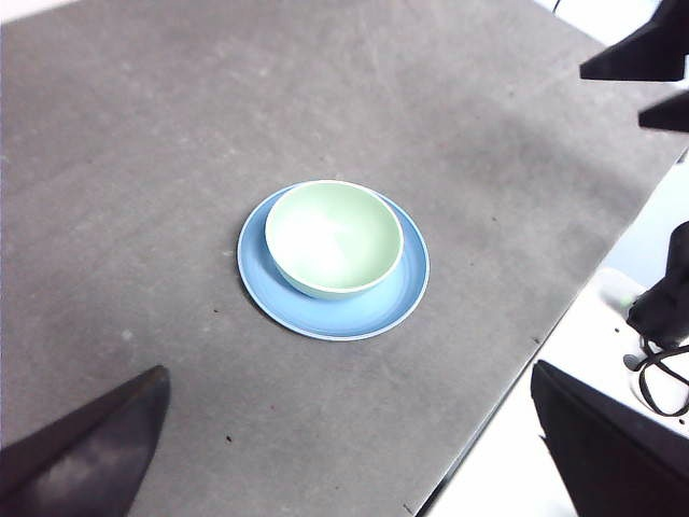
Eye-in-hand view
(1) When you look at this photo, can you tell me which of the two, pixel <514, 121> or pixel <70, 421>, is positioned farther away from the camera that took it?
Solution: Pixel <514, 121> sits farther back.
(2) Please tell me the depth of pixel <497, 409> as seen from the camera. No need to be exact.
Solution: 47 centimeters or so.
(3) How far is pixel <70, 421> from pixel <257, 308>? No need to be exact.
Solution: About 40 centimeters apart.
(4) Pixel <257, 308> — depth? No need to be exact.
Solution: It's roughly 49 centimeters from the lens.
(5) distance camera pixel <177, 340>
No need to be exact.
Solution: Roughly 46 centimeters from the viewpoint.
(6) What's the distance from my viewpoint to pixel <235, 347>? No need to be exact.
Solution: Pixel <235, 347> sits about 46 centimeters away.
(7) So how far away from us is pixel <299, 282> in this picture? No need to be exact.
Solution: The camera is 45 centimeters from pixel <299, 282>.
